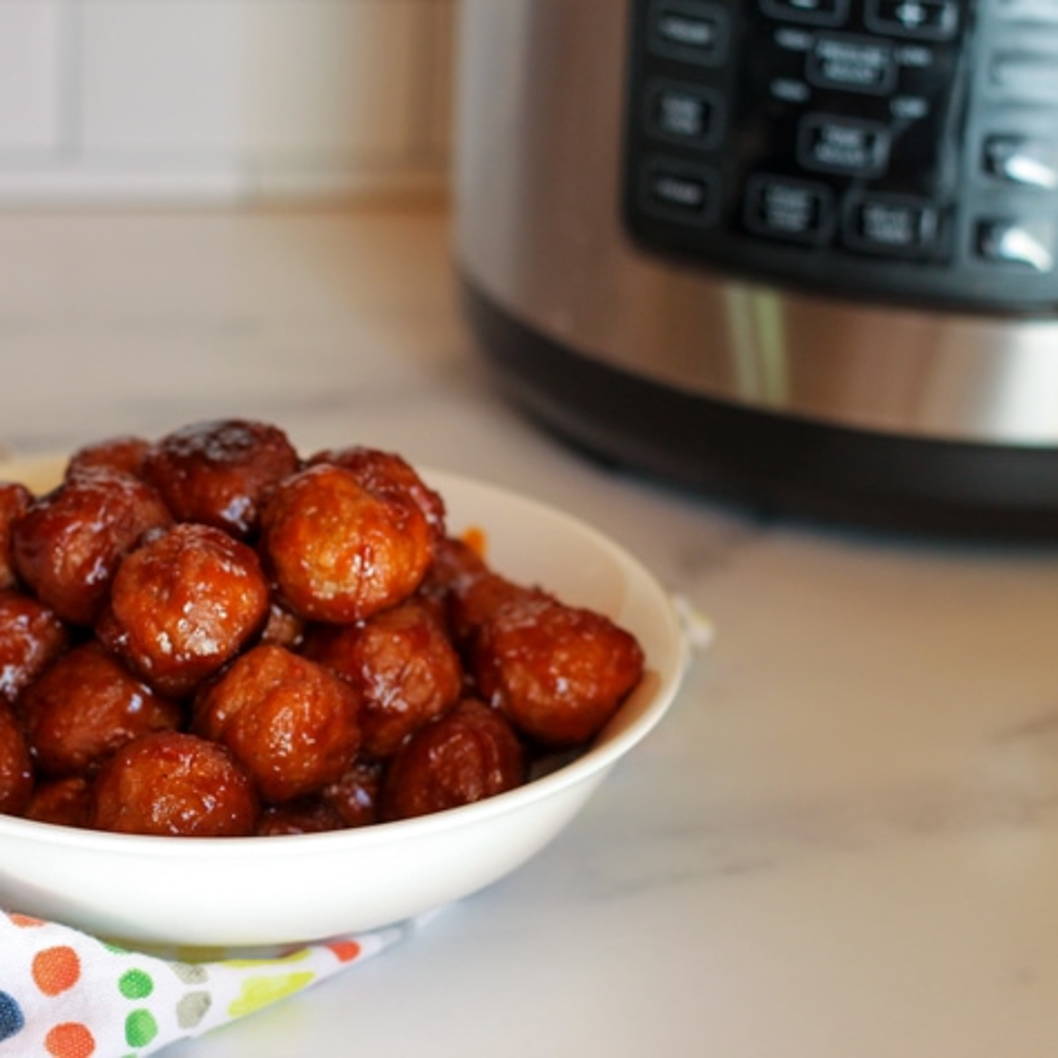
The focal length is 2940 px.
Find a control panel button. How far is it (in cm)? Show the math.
Location: (842, 146)
Edge pixels: (797, 137), (887, 152)
Size in the image = √((887 - 797)² + (152 - 137)²) = 91 px
True size ≈ 2.0 cm
Distance from the camera = focal length × true size / size in the image = 2940 × 2.0 / 91 = 64.6 cm
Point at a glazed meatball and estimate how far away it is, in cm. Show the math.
Location: (184, 606)
Edge pixels: (128, 666), (242, 543)
Size in the image = √((242 - 128)² + (666 - 543)²) = 168 px
True size ≈ 3.0 cm
Distance from the camera = focal length × true size / size in the image = 2940 × 3.0 / 168 = 52.5 cm
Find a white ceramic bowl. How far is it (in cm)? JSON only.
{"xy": [175, 876], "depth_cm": 49.3}
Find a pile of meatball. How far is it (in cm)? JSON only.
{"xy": [226, 648], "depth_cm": 52.1}
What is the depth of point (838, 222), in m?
0.650
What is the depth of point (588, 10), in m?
0.685
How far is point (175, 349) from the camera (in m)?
0.850
